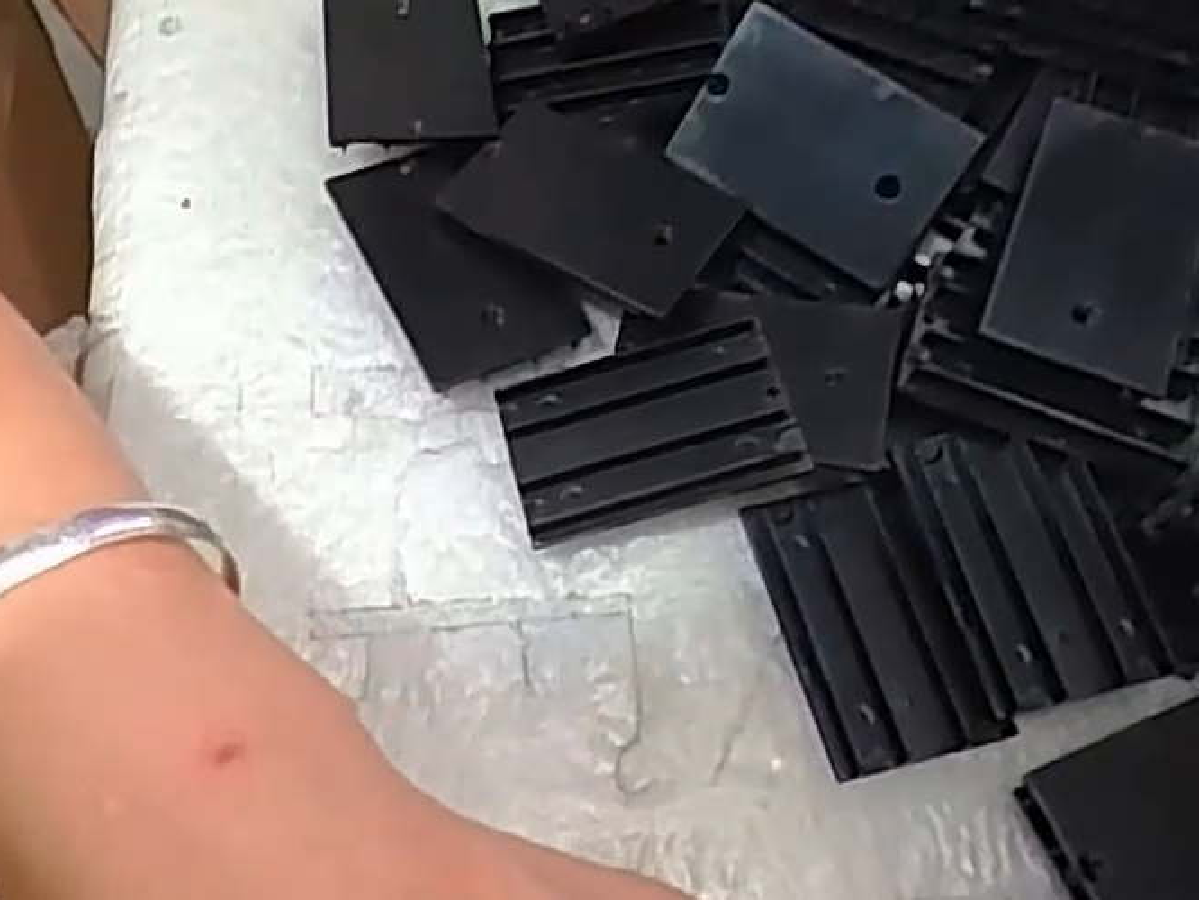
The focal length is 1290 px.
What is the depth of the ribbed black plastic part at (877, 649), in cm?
24.2
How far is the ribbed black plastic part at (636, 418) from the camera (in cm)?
25.1
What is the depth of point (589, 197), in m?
0.27
